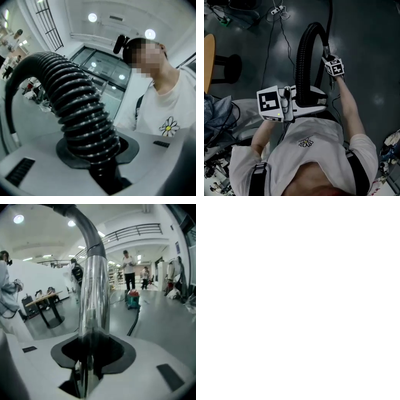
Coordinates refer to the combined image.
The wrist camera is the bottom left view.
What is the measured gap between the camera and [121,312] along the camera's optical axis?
132.4 centimetres

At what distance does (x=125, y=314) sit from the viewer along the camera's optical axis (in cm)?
123.0

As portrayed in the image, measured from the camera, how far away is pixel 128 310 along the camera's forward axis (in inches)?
53.04

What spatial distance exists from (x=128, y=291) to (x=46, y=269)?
4.635 metres

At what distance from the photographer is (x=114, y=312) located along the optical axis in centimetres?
137.9

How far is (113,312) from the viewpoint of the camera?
1.404 m

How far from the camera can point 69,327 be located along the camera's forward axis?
1121mm

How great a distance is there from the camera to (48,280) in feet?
9.169

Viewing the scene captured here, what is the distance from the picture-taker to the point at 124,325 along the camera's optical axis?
956 millimetres

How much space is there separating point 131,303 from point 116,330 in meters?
0.820

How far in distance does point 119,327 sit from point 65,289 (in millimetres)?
4337

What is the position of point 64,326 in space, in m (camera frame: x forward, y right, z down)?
(1.156, -0.760, 0.564)

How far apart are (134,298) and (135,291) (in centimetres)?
18.0

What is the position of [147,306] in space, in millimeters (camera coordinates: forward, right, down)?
(1308, 1350, 111)

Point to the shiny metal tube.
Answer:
[93,299]
